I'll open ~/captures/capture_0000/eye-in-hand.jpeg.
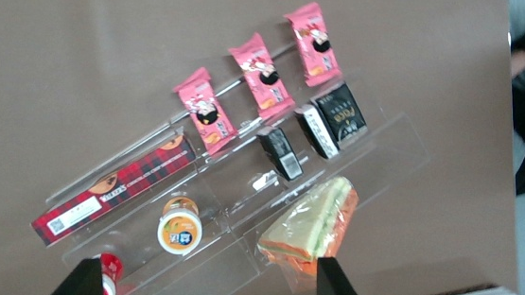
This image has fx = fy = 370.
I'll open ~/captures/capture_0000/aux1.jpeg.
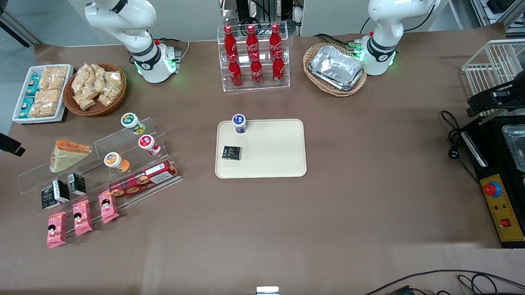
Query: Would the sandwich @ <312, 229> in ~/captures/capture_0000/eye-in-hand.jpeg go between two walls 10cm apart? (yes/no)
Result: Yes.
